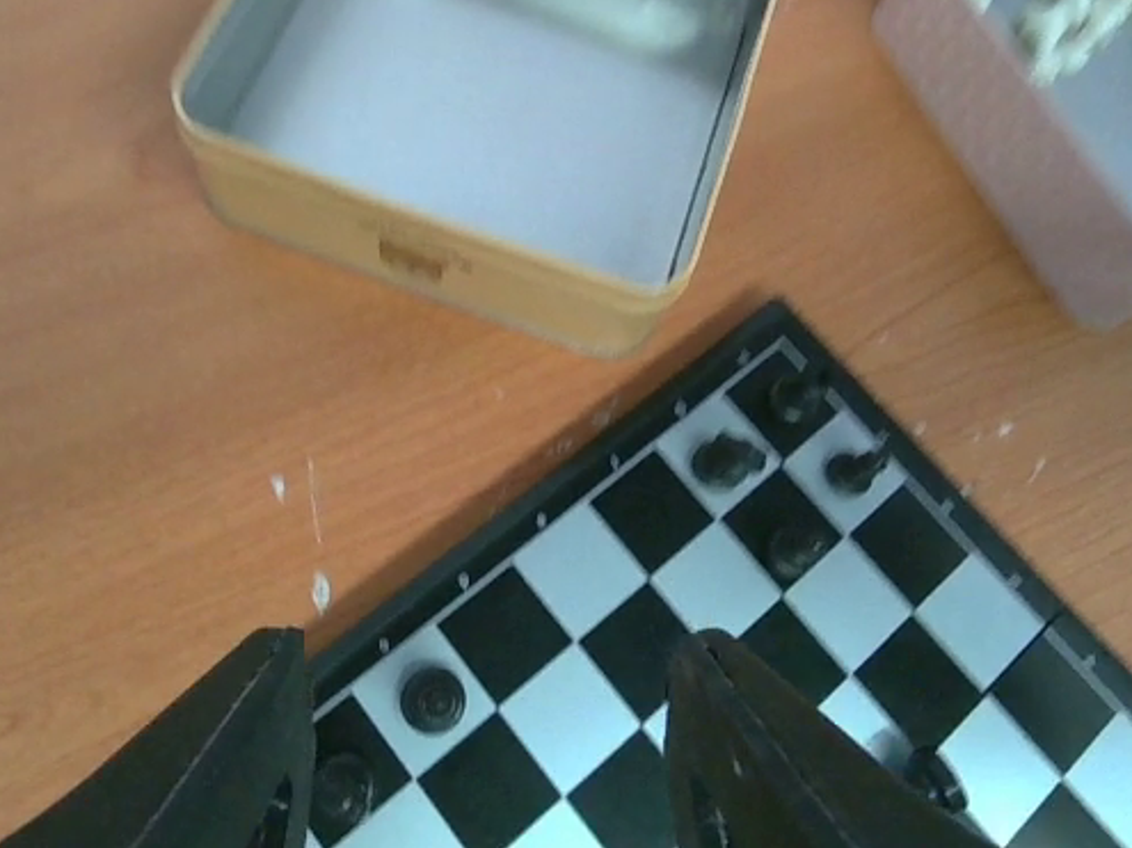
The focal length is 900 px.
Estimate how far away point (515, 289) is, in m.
0.302
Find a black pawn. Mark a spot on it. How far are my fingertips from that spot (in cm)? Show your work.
Where the fingertips would meet: pixel (492, 688), depth ≈ 9.5 cm
Black pawn: pixel (433, 696), depth ≈ 26.7 cm
Forward = object depth - fingertip depth = 26.7 - 9.5 = 17.2 cm
Right of the fingertips ≈ -1.5 cm
Down from the fingertips ≈ 6.5 cm
Straight-line distance = sqrt(forward^2 + right^2 + down^2) = sqrt(17.2^2 + (-1.5)^2 + 6.5^2) = 18.4 cm
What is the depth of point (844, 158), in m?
0.374
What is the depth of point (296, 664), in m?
0.090
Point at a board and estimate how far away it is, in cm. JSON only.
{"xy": [922, 634], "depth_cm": 29.0}
